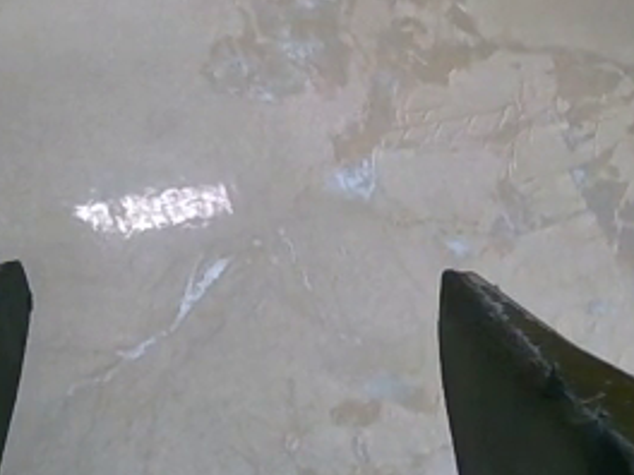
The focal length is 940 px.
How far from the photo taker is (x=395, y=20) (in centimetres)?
35.0

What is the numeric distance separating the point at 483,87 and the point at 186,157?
5.28 inches

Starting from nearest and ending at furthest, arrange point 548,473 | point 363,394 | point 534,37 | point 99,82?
point 548,473, point 99,82, point 363,394, point 534,37

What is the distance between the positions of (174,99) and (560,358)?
0.21m

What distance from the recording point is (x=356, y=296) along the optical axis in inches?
12.38

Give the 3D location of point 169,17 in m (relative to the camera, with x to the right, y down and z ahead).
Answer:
(-0.048, -0.072, 0.299)

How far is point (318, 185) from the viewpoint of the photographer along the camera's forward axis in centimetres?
31.5

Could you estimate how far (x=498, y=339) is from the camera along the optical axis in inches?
4.50

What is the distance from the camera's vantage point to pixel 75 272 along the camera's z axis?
26.6cm

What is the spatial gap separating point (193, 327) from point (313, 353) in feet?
0.14

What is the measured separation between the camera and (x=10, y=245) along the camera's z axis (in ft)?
0.85

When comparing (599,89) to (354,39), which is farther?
(599,89)

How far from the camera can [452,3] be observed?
1.207ft

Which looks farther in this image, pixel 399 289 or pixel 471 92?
pixel 471 92

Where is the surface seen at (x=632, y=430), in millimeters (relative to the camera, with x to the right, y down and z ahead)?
(28, 17, 87)

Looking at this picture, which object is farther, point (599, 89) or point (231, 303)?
point (599, 89)

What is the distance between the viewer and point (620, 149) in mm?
400

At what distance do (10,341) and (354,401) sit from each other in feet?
0.59

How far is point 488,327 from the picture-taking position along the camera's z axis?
119 millimetres

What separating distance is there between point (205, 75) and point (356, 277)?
0.274 ft

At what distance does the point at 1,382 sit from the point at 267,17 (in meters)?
0.21

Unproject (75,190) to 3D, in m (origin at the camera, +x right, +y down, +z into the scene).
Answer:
(-0.071, -0.014, 0.271)

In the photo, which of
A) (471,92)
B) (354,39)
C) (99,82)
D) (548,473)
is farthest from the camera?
(471,92)
